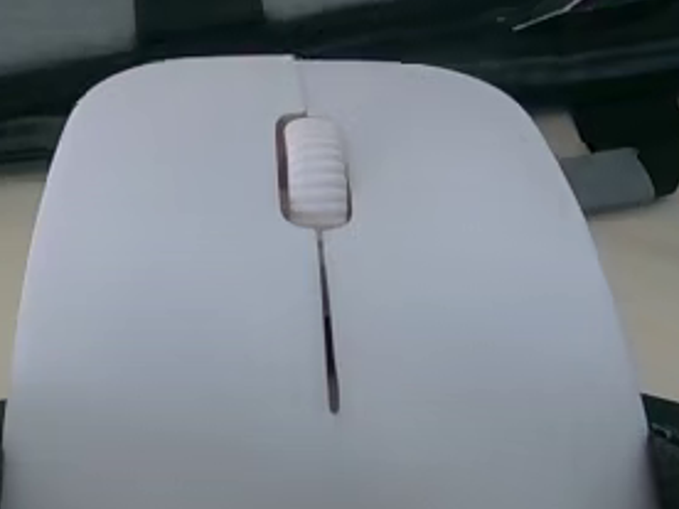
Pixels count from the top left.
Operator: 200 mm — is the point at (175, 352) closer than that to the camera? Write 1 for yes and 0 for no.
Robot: 1
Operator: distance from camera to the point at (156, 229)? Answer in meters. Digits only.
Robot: 0.091
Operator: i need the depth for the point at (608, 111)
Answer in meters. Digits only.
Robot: 0.311
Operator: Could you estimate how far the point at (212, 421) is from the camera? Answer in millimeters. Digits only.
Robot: 78
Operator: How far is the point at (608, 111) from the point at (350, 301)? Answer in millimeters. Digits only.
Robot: 244
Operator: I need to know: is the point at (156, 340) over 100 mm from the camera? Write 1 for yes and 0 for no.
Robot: 0
